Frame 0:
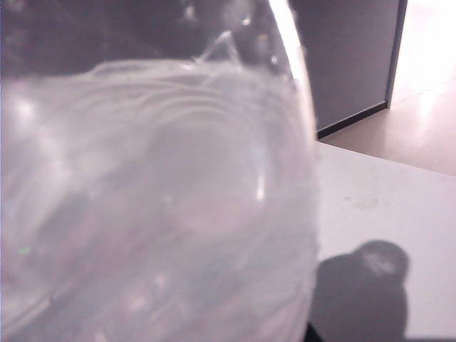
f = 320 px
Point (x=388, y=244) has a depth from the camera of 24 cm.
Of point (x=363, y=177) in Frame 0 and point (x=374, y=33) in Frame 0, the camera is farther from point (x=374, y=33) in Frame 0.
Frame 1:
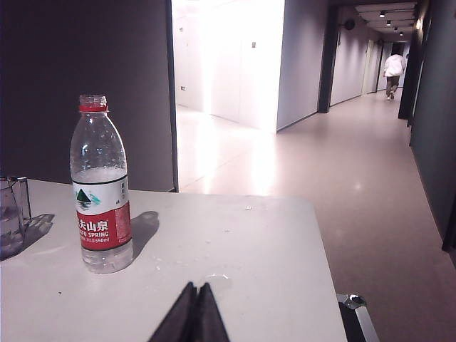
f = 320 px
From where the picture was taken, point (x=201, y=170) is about 365 cm away.
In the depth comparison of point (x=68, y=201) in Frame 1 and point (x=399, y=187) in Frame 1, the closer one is point (x=68, y=201) in Frame 1.
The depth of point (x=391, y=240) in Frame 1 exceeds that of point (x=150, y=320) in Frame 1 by 183 cm.
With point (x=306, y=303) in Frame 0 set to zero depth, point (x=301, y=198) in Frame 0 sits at 9 cm.
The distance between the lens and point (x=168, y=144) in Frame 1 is 261 cm.
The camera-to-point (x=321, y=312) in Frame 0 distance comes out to 20 cm.
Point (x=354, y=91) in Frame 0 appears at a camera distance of 198 cm.
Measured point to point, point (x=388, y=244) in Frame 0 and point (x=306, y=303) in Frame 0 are 8 cm apart.
